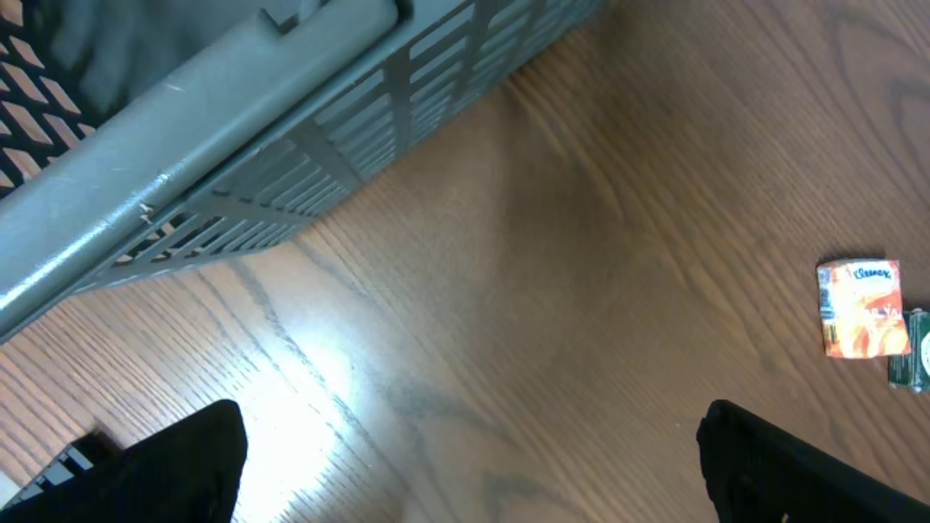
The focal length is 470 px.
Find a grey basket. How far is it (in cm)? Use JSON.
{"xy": [266, 130], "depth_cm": 12.5}
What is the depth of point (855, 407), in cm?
38.3
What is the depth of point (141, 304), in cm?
33.6
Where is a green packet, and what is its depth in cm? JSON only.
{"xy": [908, 368], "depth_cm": 37.0}
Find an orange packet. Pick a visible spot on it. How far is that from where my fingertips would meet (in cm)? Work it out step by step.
Where the fingertips would meet: pixel (464, 430), depth ~ 9.5 cm
Orange packet: pixel (860, 282), depth ~ 35.5 cm
Ahead = object depth - fingertip depth = 35.5 - 9.5 = 26.0 cm
Right of the fingertips ~ 29.9 cm
Down from the fingertips ~ -1.9 cm
Distance = sqrt(ahead**2 + right**2 + down**2) = sqrt(26.0**2 + 29.9**2 + (-1.9)**2) = 39.7 cm
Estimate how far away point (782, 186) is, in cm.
38.2
